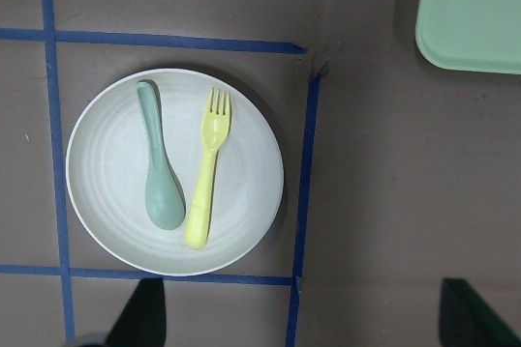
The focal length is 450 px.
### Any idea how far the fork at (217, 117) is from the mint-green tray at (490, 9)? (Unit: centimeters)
approx 26.5 centimeters

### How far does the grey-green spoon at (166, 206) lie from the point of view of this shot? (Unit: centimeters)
43.9 centimeters.

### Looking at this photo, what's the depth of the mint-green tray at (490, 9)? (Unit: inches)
Somewhere near 16.0 inches.

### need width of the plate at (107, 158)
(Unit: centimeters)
Around 20.2 centimeters, I'd say.

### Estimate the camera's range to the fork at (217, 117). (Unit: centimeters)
Roughly 41.6 centimeters.

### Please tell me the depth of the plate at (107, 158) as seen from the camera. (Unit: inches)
17.1 inches.

